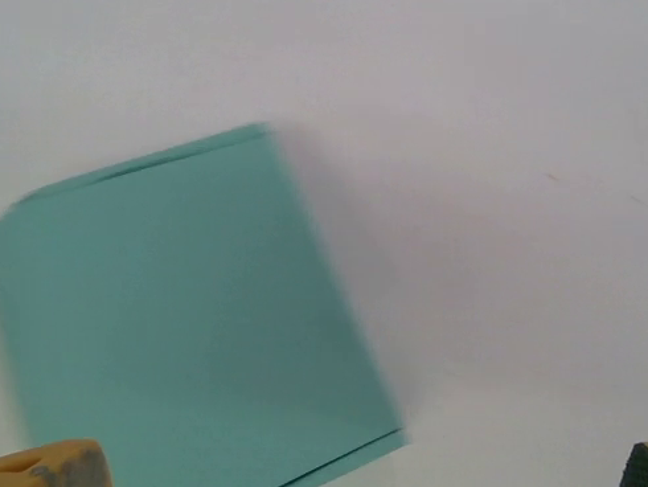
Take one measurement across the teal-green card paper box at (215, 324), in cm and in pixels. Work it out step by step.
Real span ≈ 14.9 cm
Endpoints: (22, 408), (332, 274)
Span in the image = √((332 − 22)² + (408 − 274)²) = 338 px
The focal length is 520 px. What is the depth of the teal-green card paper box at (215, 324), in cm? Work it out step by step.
Depth = focal length × real span ÷ span in the image = 520 × 14.9 ÷ 338 = 22.9 cm
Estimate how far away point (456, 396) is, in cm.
24.8
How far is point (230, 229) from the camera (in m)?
0.26
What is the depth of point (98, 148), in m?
0.26
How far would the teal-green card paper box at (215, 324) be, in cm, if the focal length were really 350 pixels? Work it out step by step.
Depth = focal length × real span ÷ span in the image = 350 × 14.9 ÷ 338 = 15.4 cm
